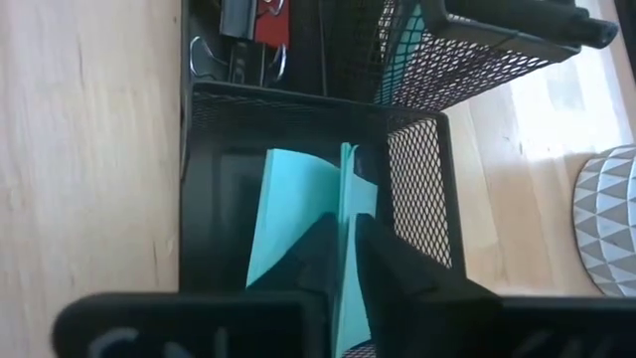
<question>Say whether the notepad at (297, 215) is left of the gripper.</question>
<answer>Yes.</answer>
